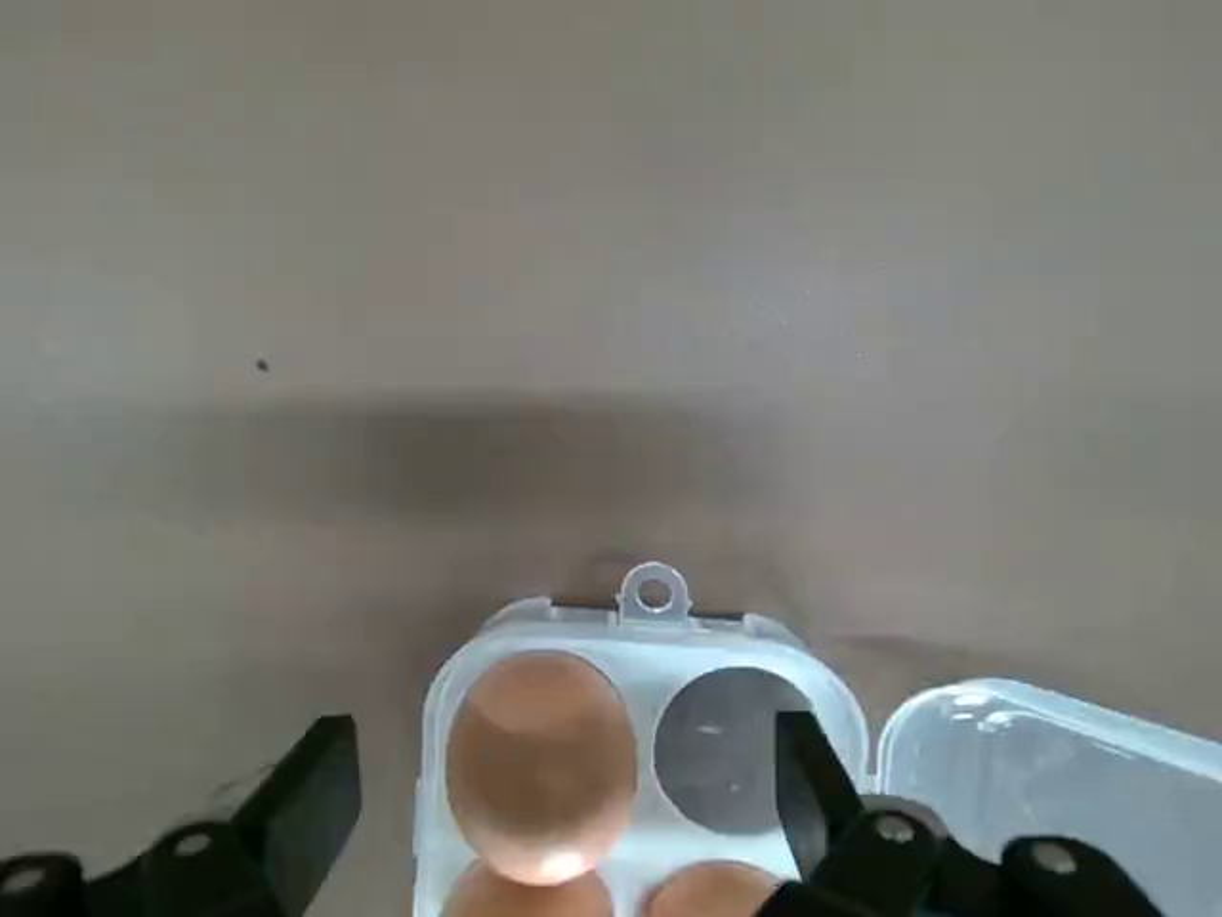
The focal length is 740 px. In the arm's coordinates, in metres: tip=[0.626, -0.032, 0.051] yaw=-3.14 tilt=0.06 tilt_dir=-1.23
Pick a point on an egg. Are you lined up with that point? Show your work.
Egg: pixel (537, 767)
Where the gripper would land: (574, 711)
Offset right in the image: about -0.008 m
Offset up in the image: about -0.009 m
Image right, in the arm's axes = (cos(yaw), sin(yaw)) = (cos(-3.14), sin(-3.14)) = (-1.000, -0.002)
Image up, in the arm's axes = (-sin(yaw), cos(yaw)) = (0.002, -1.000)
Move = offset right * image right + offset up * image up = -0.008 * (-1.000, -0.002) + (-0.009) * (0.002, -1.000) = (0.008, 0.009) m
Target = tip + move = (0.626, -0.032) + (0.008, 0.009) = (0.634, -0.023) m
Length of the move = sqrt(0.008^2 + 0.009^2) = 0.012 m
Lined up (within 0.02 m)? 0.012 < 0.02, so yes
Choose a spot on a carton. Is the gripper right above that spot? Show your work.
Carton: pixel (640, 767)
Where the gripper would land: (574, 711)
Offset right in the image: about 0.014 m
Offset up in the image: about -0.019 m
Image right, in the arm's axes = (cos(yaw), sin(yaw)) = (cos(-3.14), sin(-3.14)) = (-1.000, -0.002)
Image up, in the arm's axes = (-sin(yaw), cos(yaw)) = (0.002, -1.000)
Move = offset right * image right + offset up * image up = 0.014 * (-1.000, -0.002) + (-0.019) * (0.002, -1.000) = (-0.014, 0.019) m
Target = tip + move = (0.626, -0.032) + (-0.014, 0.019) = (0.612, -0.013) m
Length of the move = sqrt((-0.014)^2 + 0.019^2) = 0.024 m
Lined up (within 0.02 m)? 0.024 >= 0.02, so no
